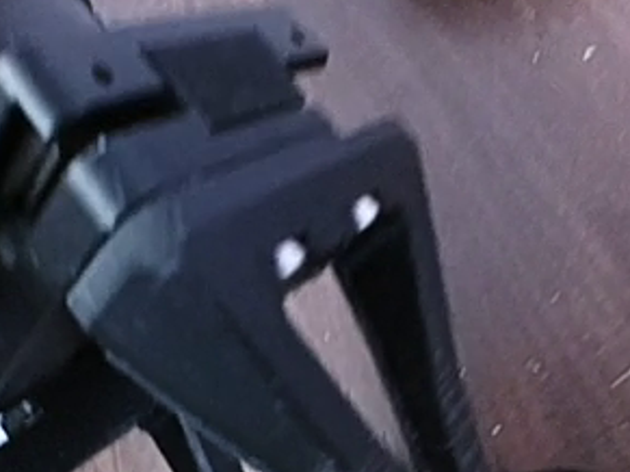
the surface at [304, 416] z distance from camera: 9.0 cm
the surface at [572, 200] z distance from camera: 23.3 cm
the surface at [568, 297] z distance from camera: 21.5 cm
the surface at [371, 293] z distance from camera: 12.4 cm
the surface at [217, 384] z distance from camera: 8.8 cm
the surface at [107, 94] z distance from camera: 8.8 cm
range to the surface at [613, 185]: 22.8 cm
